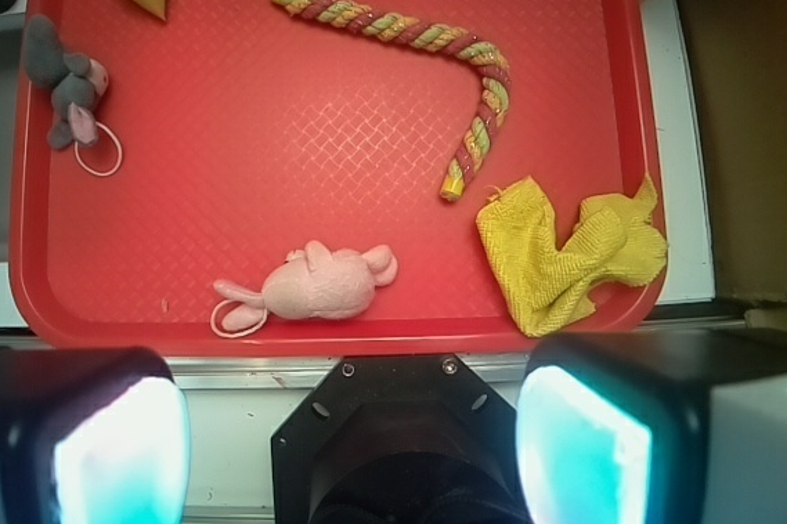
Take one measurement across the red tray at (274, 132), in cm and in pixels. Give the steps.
True size ~ 44.7 cm
Edges: (18, 130), (652, 117)
Size in pixels = sqrt((652 - 18)**2 + (130 - 117)**2) = 634 px
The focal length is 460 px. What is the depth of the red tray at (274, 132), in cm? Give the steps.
Depth = focal length * true size / size in pixels = 460 * 44.7 / 634 = 32.4 cm
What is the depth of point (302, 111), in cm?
32.6
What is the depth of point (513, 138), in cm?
31.8
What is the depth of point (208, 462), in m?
0.304
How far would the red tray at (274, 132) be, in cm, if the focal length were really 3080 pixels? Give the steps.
Depth = focal length * true size / size in pixels = 3080 * 44.7 / 634 = 217.2 cm
